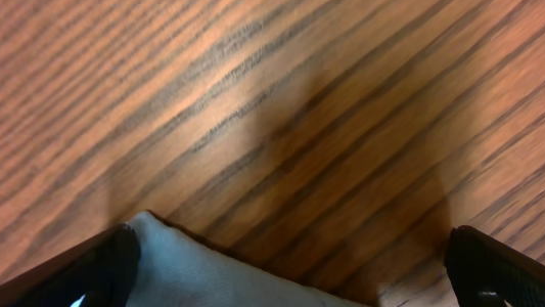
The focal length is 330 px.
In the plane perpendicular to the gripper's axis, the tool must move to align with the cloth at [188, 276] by 1.2 inches to the left and 0.3 inches down.
